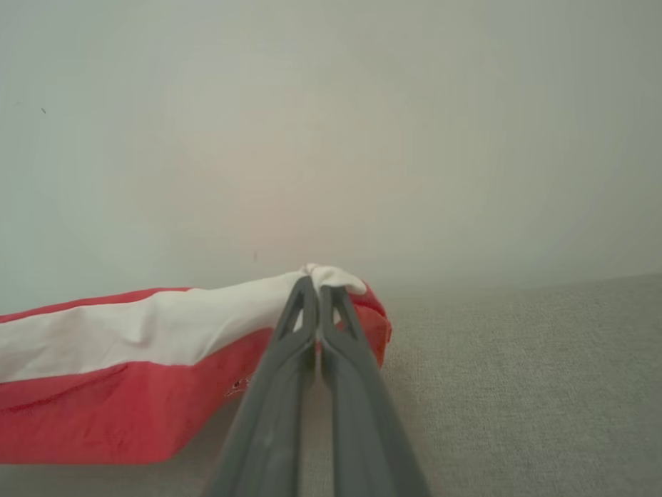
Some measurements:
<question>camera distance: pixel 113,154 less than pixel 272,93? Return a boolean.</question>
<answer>False</answer>
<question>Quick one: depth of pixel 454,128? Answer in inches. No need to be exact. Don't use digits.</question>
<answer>Fourteen inches.</answer>
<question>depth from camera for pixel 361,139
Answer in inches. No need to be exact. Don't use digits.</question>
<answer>Fifteen inches.</answer>
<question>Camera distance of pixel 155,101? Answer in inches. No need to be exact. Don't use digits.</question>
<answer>Sixteen inches.</answer>
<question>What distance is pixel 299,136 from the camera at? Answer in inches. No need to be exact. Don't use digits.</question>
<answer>Sixteen inches.</answer>
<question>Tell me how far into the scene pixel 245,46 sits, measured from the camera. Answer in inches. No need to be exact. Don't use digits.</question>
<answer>Fifteen inches.</answer>
